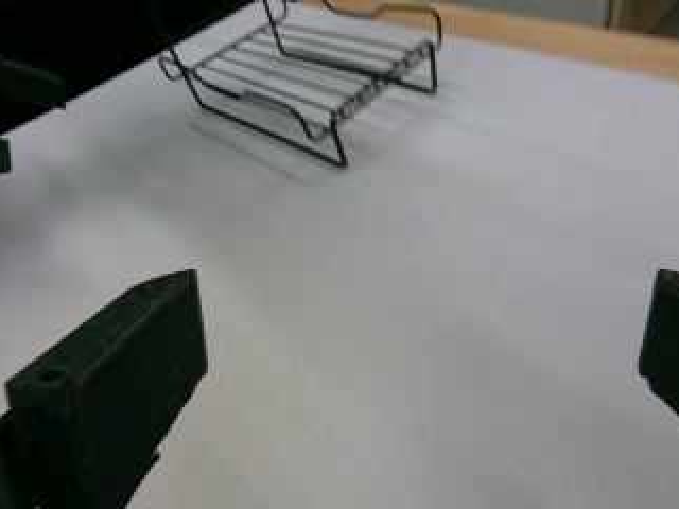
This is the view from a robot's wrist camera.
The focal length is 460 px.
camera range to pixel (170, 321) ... 82 millimeters
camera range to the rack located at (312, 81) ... 428 millimeters
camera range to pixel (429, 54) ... 372 millimeters
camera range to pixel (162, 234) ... 330 millimeters
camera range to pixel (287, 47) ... 491 millimeters
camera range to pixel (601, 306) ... 208 millimeters
